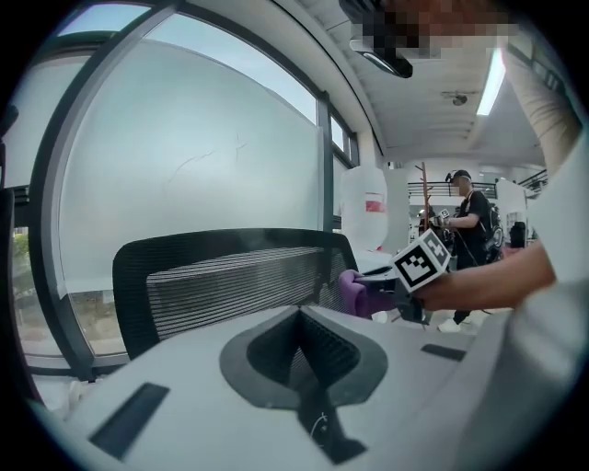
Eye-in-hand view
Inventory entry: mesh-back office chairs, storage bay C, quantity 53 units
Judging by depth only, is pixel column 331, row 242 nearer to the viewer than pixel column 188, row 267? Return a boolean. false
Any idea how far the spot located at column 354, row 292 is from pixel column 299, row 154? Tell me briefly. roughly 1102 millimetres
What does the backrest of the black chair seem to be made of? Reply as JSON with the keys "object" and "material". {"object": "chair backrest", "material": "mesh"}
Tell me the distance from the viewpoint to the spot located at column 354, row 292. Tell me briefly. Depth: 295 millimetres.
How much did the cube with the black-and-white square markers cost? Can't tell from the photo
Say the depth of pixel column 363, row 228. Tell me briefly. Pixel column 363, row 228 sits about 697 millimetres away.
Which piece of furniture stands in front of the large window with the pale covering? A black office chair
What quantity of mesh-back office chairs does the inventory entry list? 53 units
